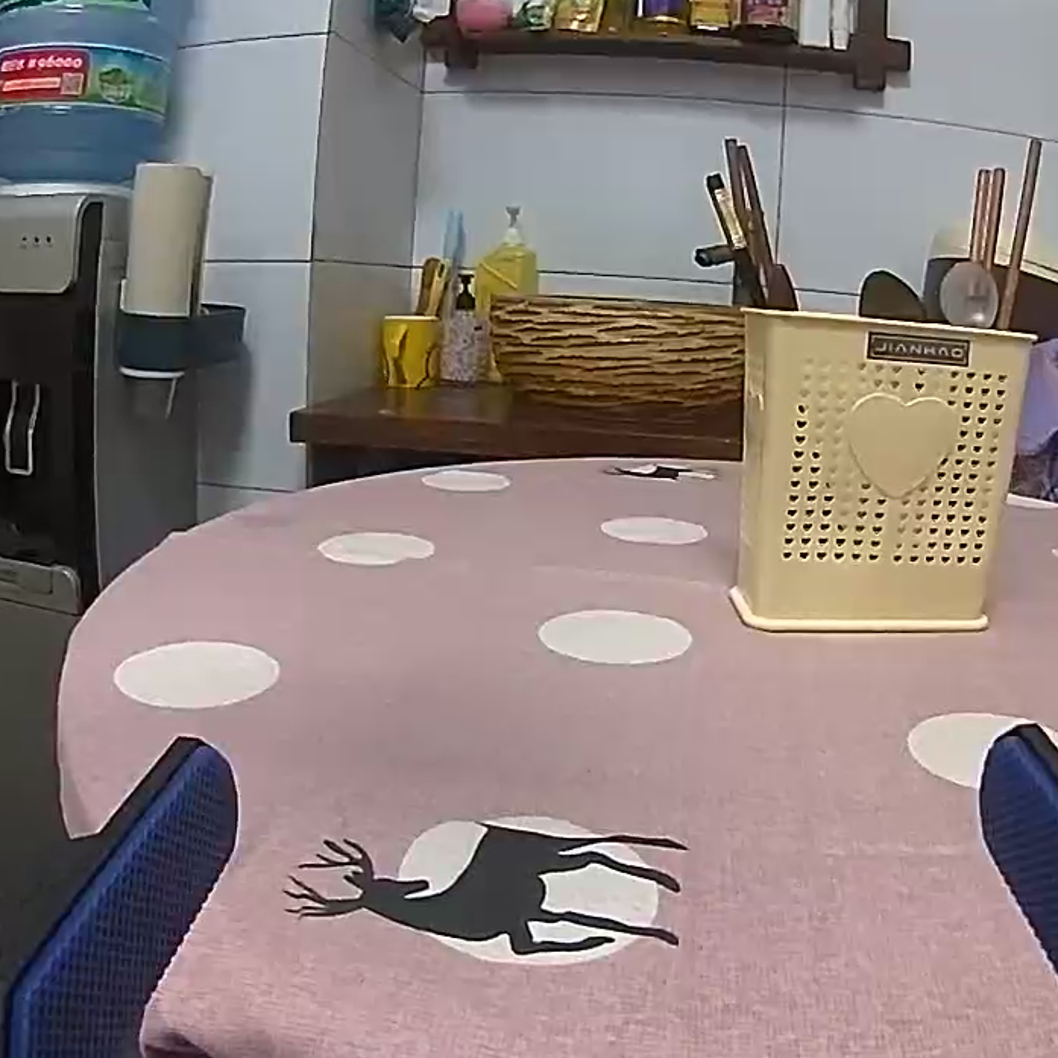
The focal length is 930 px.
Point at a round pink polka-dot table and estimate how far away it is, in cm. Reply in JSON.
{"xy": [606, 746], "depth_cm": 32.9}
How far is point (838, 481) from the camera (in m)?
0.441
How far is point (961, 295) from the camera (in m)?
0.479
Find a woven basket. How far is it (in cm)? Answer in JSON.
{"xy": [614, 351], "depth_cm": 107.7}
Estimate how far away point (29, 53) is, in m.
0.846
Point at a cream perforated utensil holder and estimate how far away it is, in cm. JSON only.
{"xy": [885, 488], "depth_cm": 44.2}
